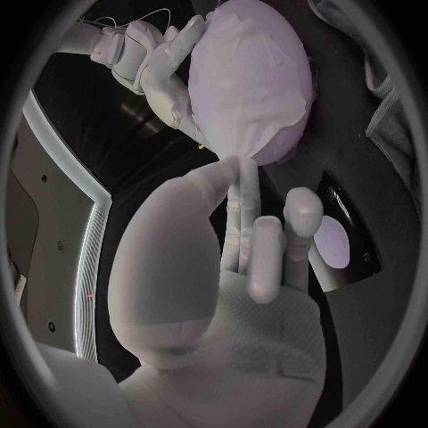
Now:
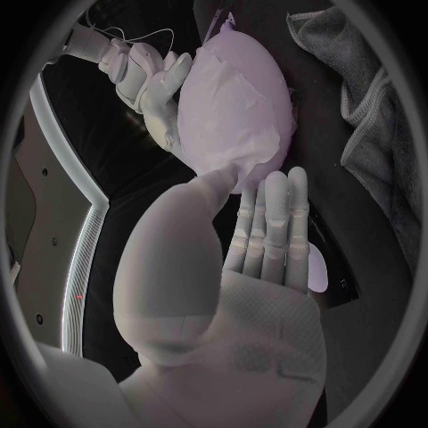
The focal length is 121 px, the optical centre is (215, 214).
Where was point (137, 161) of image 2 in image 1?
[137, 152]
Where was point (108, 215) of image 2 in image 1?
[111, 210]
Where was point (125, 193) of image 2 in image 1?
[127, 185]
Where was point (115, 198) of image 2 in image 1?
[117, 192]
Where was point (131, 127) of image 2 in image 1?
[127, 120]
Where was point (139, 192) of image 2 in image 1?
[141, 182]
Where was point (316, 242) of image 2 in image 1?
[338, 216]
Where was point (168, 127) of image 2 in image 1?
[175, 102]
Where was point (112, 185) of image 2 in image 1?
[114, 179]
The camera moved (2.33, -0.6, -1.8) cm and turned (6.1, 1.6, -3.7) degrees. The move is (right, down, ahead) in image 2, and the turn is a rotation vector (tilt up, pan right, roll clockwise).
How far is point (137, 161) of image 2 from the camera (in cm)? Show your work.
In image 1: (137, 152)
Lens distortion: too large to triangulate
Depth by eye: about 100.8 cm
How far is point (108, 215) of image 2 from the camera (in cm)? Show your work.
In image 1: (111, 210)
Lens distortion: too large to triangulate
Depth by eye: about 103.1 cm
